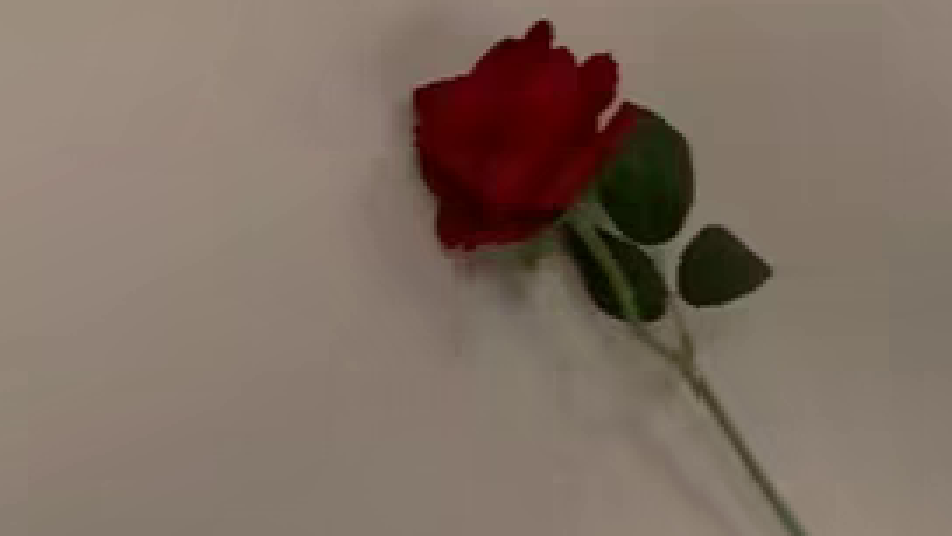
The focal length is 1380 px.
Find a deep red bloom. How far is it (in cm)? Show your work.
Location: (523, 134)
Edges: (428, 183), (619, 87)
Apparent size = sqrt((619 - 428)**2 + (183 - 87)**2) = 214 px
Real size ~ 8.1 cm
Depth = focal length * real size / apparent size = 1380 * 8.1 / 214 = 52.2 cm
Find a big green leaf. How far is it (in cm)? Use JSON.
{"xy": [649, 190], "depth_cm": 55.5}
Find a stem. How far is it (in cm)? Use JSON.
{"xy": [610, 268], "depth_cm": 54.5}
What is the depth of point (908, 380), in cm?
66.0
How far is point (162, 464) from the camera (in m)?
0.42
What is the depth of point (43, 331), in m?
0.42
